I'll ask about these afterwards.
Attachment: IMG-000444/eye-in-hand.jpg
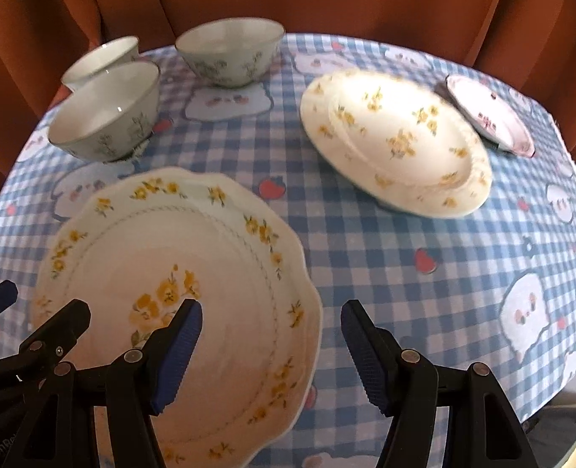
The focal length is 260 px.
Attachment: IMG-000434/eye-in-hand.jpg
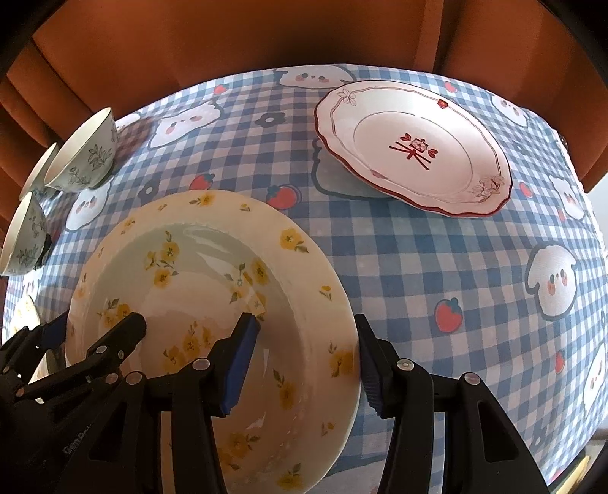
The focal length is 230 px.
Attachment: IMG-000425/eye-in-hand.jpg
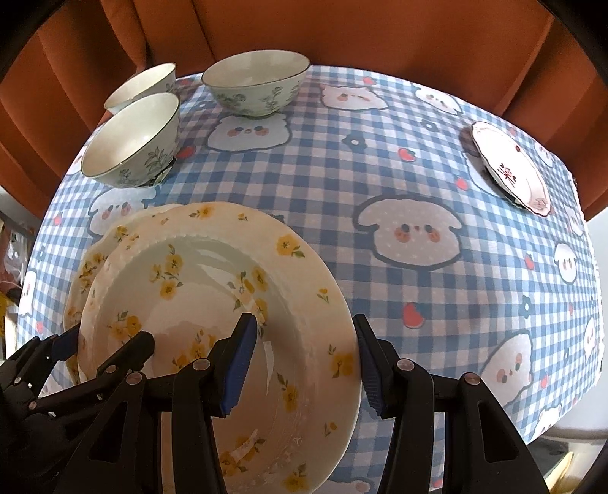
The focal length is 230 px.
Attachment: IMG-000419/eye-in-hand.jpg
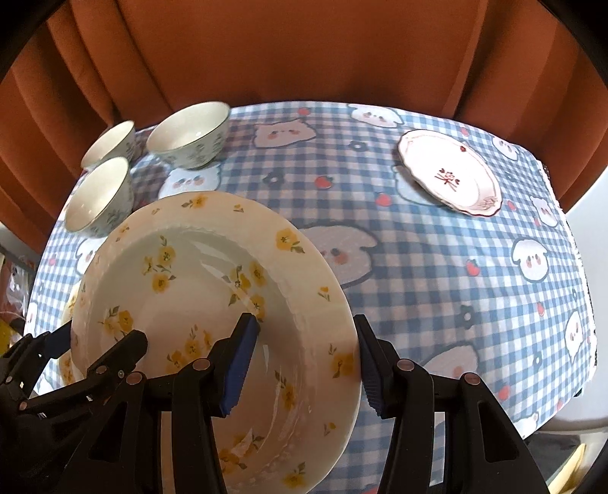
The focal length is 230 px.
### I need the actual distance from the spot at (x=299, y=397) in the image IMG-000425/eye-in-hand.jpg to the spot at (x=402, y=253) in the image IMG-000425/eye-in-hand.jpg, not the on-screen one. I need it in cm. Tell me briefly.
It's about 14.9cm.

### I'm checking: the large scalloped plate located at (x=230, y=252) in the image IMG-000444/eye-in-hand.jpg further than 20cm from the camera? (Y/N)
N.

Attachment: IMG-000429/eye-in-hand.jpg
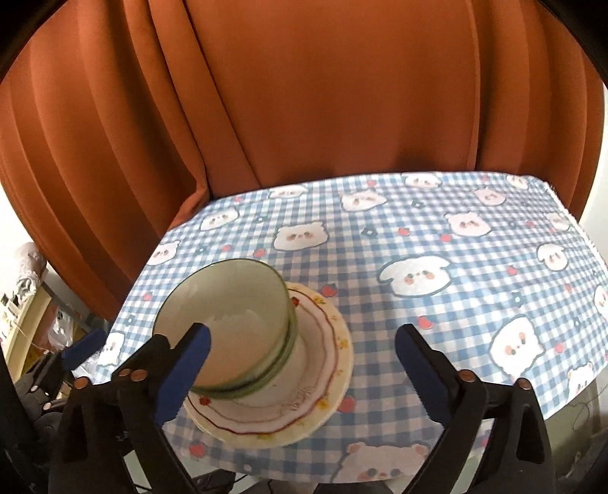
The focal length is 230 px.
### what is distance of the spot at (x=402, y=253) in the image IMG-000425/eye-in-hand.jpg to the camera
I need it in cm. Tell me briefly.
The spot at (x=402, y=253) in the image IMG-000425/eye-in-hand.jpg sits about 19.4cm away.

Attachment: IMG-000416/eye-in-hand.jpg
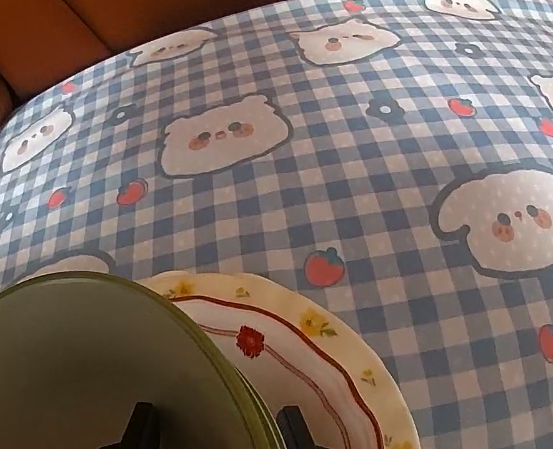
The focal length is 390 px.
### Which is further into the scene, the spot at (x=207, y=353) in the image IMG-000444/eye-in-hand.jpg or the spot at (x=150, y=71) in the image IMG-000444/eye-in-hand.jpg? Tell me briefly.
The spot at (x=150, y=71) in the image IMG-000444/eye-in-hand.jpg, by depth.

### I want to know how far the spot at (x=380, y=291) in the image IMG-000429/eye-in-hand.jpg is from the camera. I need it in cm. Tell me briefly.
It's roughly 31.3cm from the lens.

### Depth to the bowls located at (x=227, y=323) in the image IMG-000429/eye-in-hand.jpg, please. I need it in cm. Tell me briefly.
19.7cm.

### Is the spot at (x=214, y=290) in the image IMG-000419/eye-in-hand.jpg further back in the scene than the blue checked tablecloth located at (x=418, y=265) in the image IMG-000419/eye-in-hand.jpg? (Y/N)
N.

